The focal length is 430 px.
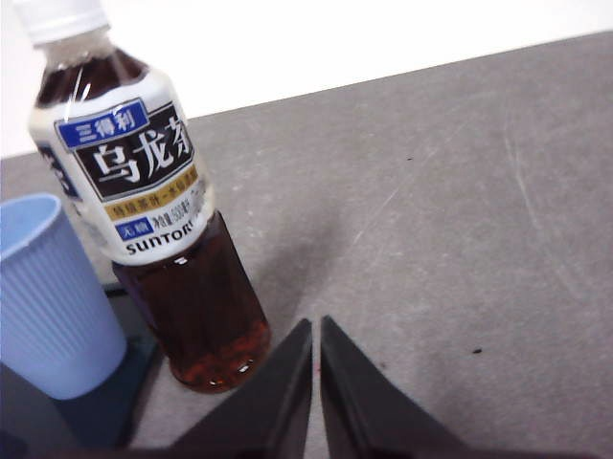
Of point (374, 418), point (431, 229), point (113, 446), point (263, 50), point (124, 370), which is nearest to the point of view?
point (374, 418)

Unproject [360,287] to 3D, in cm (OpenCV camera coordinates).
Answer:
(3.3, 4.2, 30.3)

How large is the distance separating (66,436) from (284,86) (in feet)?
1.850

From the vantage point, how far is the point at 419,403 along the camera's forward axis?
0.223 m

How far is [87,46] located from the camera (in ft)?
0.556

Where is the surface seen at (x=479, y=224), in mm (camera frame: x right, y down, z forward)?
(127, -3, 332)

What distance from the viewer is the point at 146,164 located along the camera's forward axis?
179 mm

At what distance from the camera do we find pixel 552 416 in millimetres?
203

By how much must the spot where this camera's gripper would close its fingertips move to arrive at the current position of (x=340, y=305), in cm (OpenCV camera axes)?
(1.7, 2.3, 17.0)

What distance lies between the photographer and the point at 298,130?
573 mm

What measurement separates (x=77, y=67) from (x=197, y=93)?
0.551 meters

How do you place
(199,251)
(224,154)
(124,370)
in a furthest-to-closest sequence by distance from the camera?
(224,154) → (124,370) → (199,251)

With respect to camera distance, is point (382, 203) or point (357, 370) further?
point (382, 203)

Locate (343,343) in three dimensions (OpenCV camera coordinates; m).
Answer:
(0.007, 0.028, 0.103)

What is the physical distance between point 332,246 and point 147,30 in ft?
1.608

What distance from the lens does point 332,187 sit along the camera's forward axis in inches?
16.87

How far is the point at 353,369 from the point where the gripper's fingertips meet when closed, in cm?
3.4

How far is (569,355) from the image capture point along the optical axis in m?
0.227

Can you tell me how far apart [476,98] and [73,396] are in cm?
51.3

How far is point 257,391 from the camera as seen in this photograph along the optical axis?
0.082 meters

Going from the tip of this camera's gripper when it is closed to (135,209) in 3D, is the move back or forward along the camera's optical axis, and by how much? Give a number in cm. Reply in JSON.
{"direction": "forward", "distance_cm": 6.2}

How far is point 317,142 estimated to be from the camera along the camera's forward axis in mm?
527

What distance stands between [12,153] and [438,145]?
711mm

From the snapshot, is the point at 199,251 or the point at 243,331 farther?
the point at 243,331

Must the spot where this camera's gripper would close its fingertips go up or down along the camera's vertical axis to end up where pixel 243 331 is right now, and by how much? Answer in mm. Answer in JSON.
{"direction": "down", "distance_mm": 28}

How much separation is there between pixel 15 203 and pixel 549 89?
21.19 inches

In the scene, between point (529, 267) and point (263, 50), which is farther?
point (263, 50)
